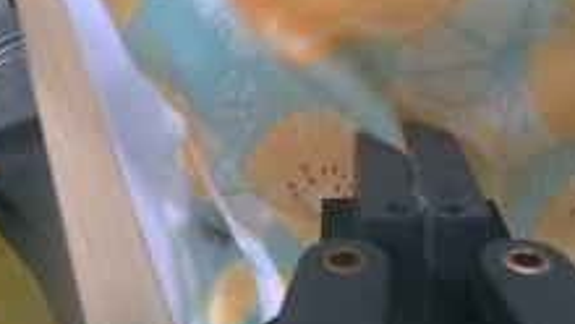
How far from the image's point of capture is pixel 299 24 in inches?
4.92

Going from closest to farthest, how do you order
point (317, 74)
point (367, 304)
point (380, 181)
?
point (367, 304), point (380, 181), point (317, 74)

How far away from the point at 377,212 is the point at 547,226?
0.240 feet

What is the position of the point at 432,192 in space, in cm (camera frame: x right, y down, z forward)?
(2.2, 0.5, 8.5)

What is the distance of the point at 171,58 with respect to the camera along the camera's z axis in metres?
0.13

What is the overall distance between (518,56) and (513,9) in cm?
1.1

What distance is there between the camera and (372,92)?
0.12 metres

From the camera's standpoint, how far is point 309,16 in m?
0.12

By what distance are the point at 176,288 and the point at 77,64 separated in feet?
0.45

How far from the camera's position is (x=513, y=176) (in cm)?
13.5

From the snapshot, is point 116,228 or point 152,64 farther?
point 116,228

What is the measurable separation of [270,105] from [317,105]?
0.01 meters

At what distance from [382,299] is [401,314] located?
0.067 feet

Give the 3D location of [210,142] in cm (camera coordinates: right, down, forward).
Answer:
(-1.9, -0.5, 14.5)

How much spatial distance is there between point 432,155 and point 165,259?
14.3 cm

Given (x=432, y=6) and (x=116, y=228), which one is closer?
(x=432, y=6)

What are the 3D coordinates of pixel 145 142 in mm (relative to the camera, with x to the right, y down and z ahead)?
(-59, -9, 248)

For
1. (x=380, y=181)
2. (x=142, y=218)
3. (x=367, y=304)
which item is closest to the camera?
(x=367, y=304)

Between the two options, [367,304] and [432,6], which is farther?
[432,6]

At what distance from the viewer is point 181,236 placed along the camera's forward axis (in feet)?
0.70

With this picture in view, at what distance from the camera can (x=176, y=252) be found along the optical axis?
8.39 inches

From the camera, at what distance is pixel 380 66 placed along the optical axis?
0.12 meters

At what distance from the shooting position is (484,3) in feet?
0.38
